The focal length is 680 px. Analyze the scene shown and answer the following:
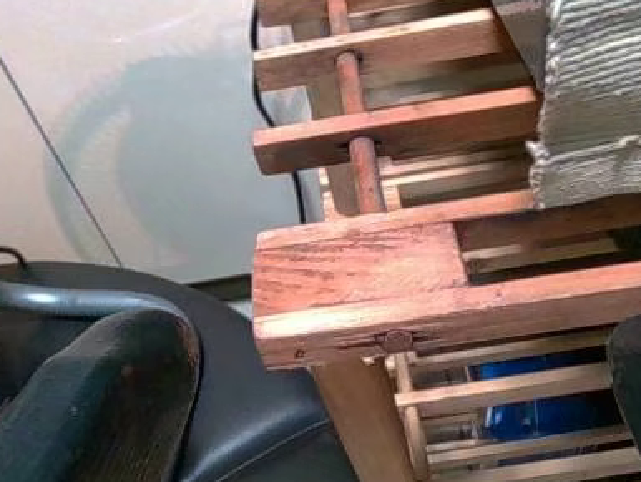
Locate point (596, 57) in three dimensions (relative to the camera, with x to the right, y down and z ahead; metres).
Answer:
(0.051, -0.034, 0.125)

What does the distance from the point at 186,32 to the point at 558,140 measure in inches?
22.31

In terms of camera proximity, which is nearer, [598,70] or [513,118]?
[598,70]

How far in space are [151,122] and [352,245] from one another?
59.9 centimetres

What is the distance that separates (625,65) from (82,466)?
11.5 cm

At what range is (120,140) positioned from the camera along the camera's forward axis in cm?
75.4

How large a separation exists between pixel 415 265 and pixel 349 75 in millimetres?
96

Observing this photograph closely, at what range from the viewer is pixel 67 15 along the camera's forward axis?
2.113ft

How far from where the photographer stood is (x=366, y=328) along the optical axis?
0.169m

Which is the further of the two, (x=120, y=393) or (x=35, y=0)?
(x=35, y=0)

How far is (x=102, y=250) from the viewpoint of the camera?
2.890 feet

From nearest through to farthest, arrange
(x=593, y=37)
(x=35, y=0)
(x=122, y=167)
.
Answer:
1. (x=593, y=37)
2. (x=35, y=0)
3. (x=122, y=167)

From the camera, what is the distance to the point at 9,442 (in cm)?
6.4

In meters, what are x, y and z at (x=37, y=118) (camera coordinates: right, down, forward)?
(-0.298, -0.128, 0.737)

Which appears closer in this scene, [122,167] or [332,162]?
[332,162]

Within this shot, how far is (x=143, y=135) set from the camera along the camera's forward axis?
750 mm

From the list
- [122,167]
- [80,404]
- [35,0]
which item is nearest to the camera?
[80,404]

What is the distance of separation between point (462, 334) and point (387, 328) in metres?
0.020

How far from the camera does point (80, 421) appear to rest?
0.217 ft

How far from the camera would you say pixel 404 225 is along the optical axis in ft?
0.605

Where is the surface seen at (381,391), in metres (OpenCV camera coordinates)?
(0.021, 0.053, 0.235)

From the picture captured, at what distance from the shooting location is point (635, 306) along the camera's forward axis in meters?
0.169

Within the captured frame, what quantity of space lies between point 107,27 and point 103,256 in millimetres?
335
